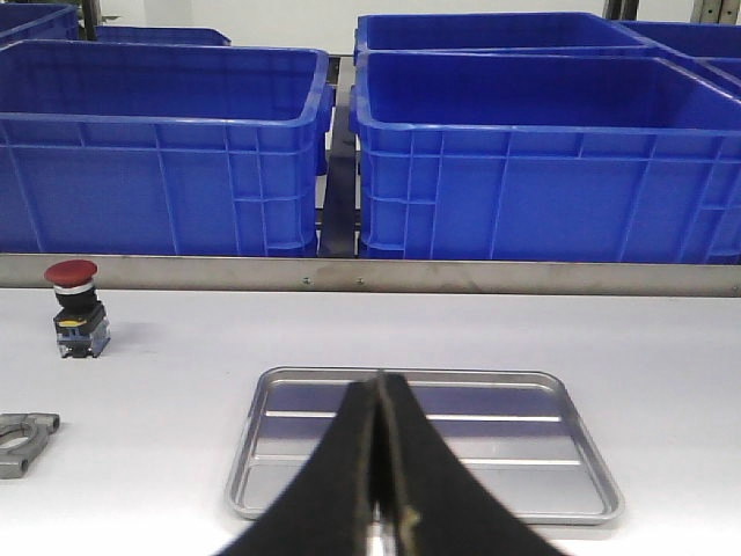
<question>How far in front of the end effector tip, along its axis, is the silver tray at (510, 453)? Give it in inches. No need to be exact.</question>
<answer>8</answer>
<question>What's the left-right separation from the fingertips to the silver tray at (510, 453)? Give it in inches. No need to be exact.</question>
<answer>right: 4</answer>
<question>Looking through the gripper camera, what's the vertical distance between the gripper's aim line and the silver tray at (510, 453)? Give it in inches. No need to be exact.</question>
<answer>down: 7</answer>
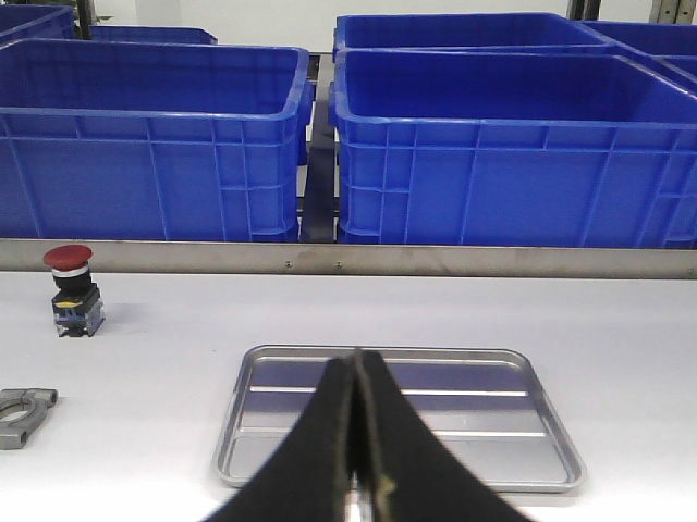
<question>How far in front of the end effector tip, along its axis, is the tray at (263, 375)? Give it in inches. No need to be exact.</question>
<answer>11</answer>
<question>What's the left-right separation from the fingertips to the tray at (263, 375)? Give it in inches. No need to be exact.</question>
<answer>left: 3</answer>
